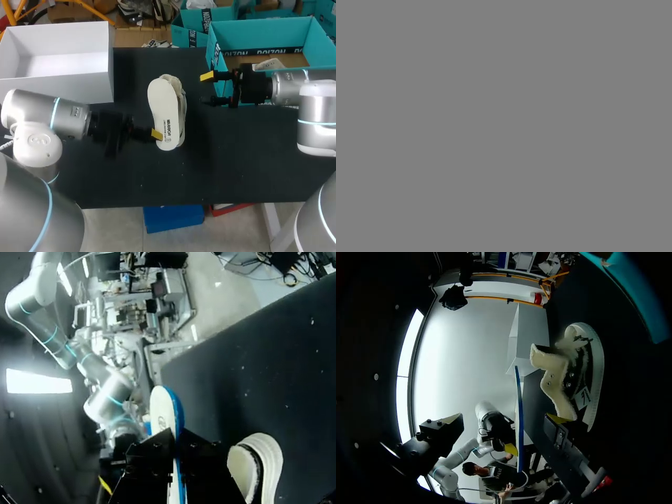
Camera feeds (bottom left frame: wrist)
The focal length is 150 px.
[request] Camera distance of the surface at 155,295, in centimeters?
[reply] 168.5 centimeters
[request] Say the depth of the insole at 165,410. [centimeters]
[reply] 11.7 centimeters
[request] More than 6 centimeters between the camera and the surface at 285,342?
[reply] yes
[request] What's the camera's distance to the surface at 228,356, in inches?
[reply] 9.3 inches
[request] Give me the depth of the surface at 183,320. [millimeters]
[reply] 1863 millimeters
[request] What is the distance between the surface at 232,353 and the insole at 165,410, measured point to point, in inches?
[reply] 6.4 inches
